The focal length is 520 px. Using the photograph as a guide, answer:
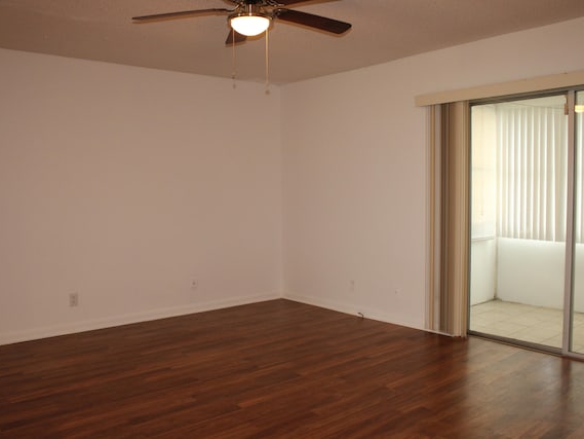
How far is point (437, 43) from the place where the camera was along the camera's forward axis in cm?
459

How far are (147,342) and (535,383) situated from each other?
3220 mm

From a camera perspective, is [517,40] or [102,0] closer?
[102,0]

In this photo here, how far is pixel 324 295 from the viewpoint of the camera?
614cm

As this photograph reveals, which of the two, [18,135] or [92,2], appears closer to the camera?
[92,2]

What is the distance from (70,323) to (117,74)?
8.18ft

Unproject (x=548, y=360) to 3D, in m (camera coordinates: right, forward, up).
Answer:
(2.05, 4.12, -1.12)

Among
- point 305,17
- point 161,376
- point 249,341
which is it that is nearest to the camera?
point 305,17

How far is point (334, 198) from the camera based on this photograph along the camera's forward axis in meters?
5.98

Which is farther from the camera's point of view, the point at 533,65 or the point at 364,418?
the point at 533,65

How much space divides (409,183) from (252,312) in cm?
225

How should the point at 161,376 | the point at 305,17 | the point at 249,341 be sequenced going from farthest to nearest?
the point at 249,341 → the point at 161,376 → the point at 305,17

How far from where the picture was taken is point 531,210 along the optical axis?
4462mm

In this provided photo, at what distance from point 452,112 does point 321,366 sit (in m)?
2.55

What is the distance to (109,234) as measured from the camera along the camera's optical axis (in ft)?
17.4

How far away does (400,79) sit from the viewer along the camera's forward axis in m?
5.16

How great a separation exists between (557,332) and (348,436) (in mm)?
2337

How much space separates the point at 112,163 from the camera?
209 inches

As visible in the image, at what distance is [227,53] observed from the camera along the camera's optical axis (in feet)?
16.1

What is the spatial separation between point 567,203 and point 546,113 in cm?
76

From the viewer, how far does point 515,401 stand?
11.0 ft

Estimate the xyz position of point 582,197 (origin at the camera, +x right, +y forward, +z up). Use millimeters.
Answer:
(2313, 4104, 172)

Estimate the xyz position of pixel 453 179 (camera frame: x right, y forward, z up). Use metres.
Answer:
(1.49, 4.79, 0.37)
